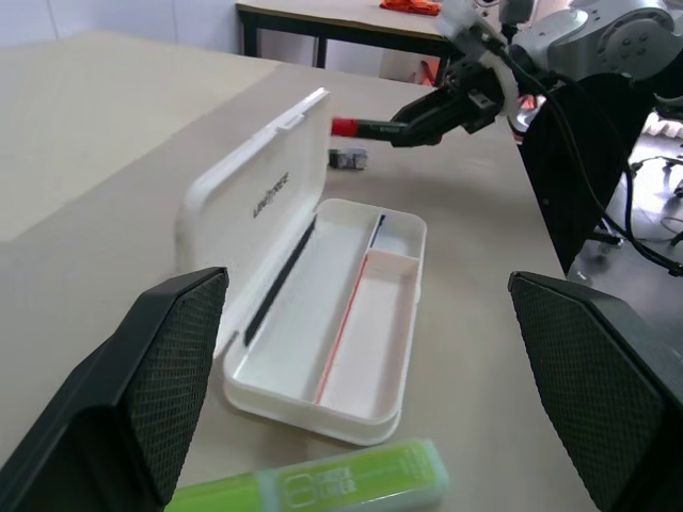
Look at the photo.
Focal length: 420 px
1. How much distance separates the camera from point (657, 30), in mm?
323 millimetres
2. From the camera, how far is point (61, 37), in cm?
71.9 centimetres
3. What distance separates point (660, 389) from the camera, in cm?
5.8 centimetres
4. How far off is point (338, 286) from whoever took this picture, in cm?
27.1 centimetres
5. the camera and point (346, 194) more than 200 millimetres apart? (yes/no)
yes
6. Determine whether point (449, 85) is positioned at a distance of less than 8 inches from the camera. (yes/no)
no
